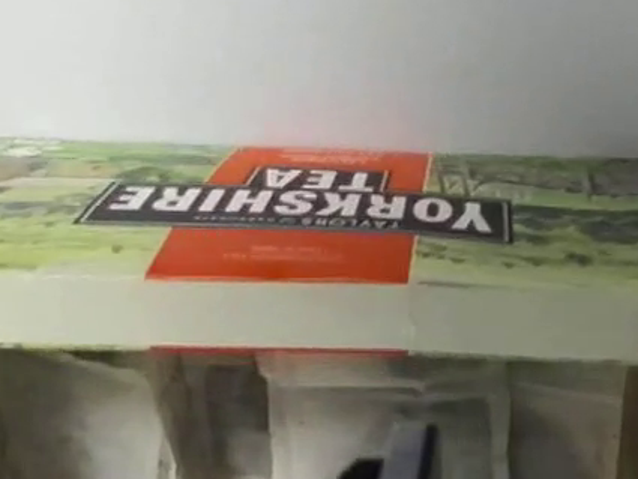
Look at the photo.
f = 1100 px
**Question:** How far apart are the box at (288, 250) and the point at (488, 283) in real space, point to point in m? No need to be exact. Tell me briefly.
**Answer:** Around 0.06 meters, point to point.

